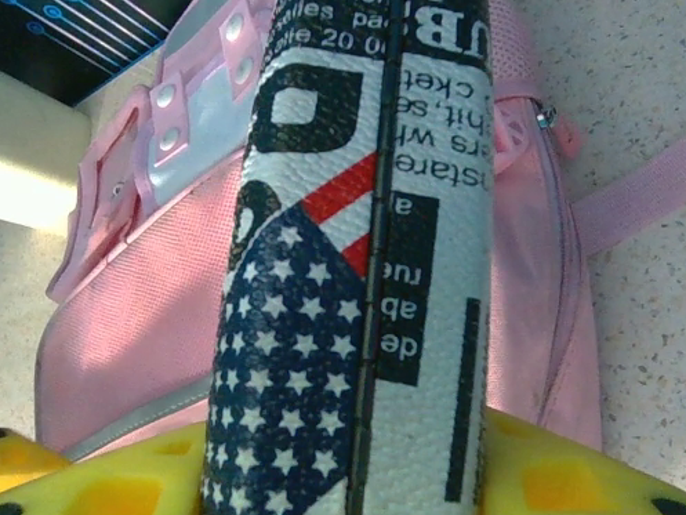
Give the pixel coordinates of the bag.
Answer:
(141, 307)

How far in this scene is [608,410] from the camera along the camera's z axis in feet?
0.788

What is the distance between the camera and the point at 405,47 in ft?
0.232

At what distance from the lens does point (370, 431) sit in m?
0.062

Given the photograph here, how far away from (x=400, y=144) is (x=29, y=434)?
586mm

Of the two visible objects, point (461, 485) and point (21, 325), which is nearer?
point (461, 485)

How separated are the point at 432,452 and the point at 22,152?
59.3cm

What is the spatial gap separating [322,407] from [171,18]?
595 mm

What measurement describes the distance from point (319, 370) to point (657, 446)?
0.724 ft

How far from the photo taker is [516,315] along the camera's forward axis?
0.206 m

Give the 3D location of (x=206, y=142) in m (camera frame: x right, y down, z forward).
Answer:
(-0.070, -0.059, 0.273)

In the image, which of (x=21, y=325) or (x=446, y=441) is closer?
(x=446, y=441)

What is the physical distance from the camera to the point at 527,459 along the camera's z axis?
2.93 inches

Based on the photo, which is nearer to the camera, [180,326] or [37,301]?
[180,326]

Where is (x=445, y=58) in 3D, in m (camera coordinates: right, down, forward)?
(0.014, -0.026, 0.071)

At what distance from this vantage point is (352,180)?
0.066m

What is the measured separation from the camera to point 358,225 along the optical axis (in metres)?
0.065

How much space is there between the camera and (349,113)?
68 mm

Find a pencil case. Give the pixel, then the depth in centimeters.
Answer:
(362, 210), 6.6 centimeters
